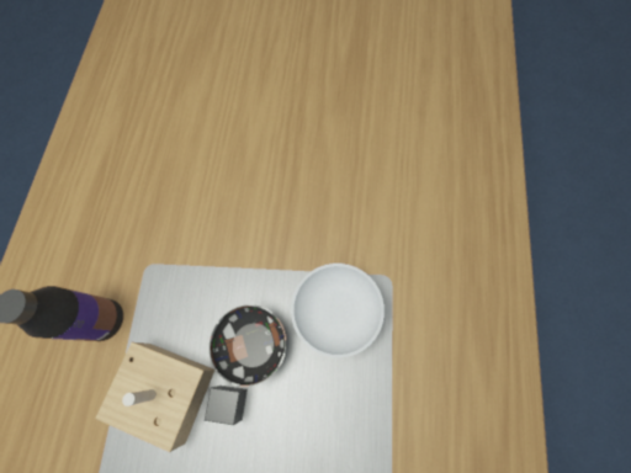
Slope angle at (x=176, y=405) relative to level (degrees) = 0 degrees
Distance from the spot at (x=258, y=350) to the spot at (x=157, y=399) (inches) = 4.4 in
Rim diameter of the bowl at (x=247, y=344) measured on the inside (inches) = 3.2 in
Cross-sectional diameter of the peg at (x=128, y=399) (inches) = 0.4 in
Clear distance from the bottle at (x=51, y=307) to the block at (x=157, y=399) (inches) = 1.7 in
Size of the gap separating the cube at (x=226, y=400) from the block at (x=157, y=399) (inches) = 0.5 in
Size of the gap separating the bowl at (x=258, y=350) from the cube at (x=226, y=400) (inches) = 0.2 in
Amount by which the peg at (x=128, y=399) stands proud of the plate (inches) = 1.6 in
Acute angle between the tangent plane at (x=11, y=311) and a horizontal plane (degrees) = 1 degree
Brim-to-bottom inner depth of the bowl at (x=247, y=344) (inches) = 1.0 in
